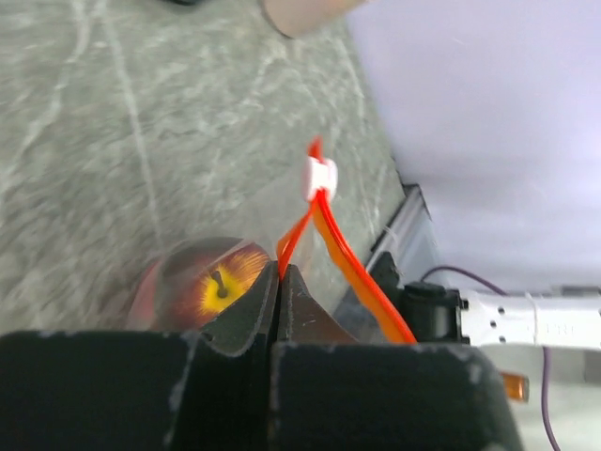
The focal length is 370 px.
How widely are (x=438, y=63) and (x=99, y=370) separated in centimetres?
66.4

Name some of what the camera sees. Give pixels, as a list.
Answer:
- red round fruit (202, 282)
- zipper (349, 268)
- white slider (319, 177)

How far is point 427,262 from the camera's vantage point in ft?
2.52

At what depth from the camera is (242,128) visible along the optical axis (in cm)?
40.9

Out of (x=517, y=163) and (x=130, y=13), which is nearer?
(x=130, y=13)

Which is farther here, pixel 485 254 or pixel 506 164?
pixel 485 254

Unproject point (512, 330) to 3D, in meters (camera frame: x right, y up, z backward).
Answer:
(0.255, -0.123, -0.436)

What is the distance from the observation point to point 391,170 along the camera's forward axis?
0.67 meters

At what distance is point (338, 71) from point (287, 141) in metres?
0.17

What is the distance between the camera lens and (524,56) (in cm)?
52.3

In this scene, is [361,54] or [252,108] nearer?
[252,108]

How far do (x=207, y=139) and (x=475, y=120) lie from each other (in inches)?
18.25

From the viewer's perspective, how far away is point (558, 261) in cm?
69.4

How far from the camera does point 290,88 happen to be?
0.47 metres

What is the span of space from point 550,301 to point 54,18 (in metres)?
0.57

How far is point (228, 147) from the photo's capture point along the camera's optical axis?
393 millimetres

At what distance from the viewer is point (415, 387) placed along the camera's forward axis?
0.03m

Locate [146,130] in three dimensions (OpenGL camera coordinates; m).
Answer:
(-0.136, 0.087, -0.324)
